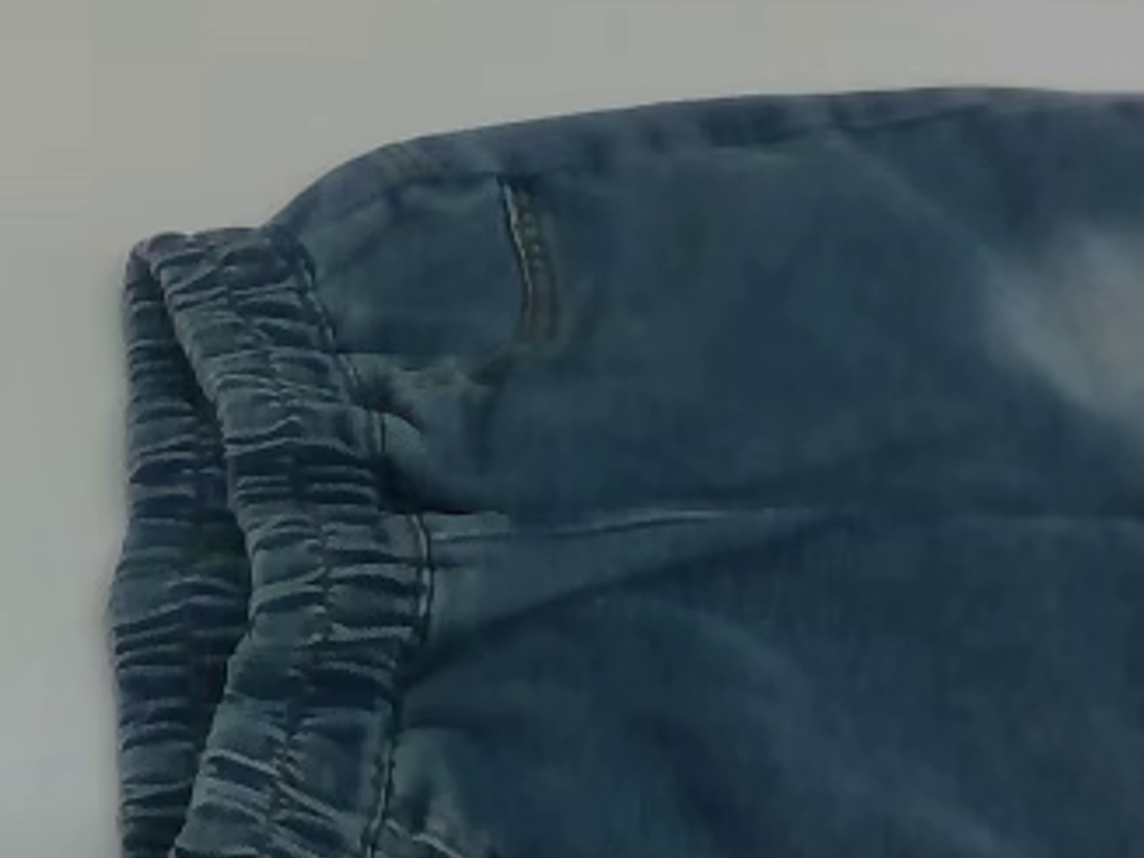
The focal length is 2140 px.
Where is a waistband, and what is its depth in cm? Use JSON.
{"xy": [271, 579], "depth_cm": 54.3}
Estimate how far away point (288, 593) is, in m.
0.54
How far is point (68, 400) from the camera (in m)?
0.60
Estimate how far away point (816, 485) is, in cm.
57.4
